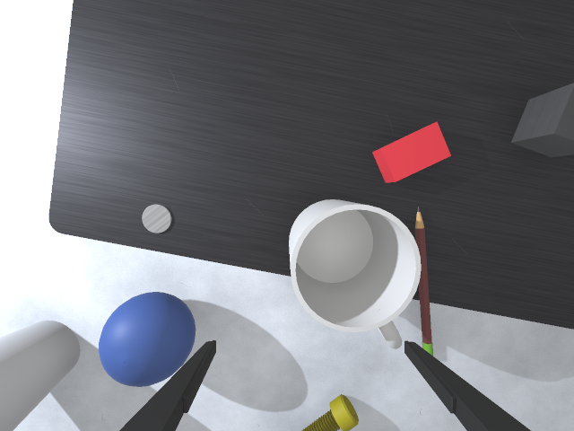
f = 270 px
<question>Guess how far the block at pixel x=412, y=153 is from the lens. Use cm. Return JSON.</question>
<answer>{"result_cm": 21.2}</answer>
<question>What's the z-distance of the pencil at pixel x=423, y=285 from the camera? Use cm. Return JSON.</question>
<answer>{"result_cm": 23.6}</answer>
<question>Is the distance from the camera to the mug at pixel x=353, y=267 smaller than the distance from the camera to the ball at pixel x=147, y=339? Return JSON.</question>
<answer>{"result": false}</answer>
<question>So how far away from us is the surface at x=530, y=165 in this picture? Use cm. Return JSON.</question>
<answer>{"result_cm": 23.5}</answer>
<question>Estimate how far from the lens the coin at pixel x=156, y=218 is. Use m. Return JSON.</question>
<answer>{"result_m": 0.235}</answer>
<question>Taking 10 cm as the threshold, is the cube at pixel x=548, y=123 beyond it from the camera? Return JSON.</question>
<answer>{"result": true}</answer>
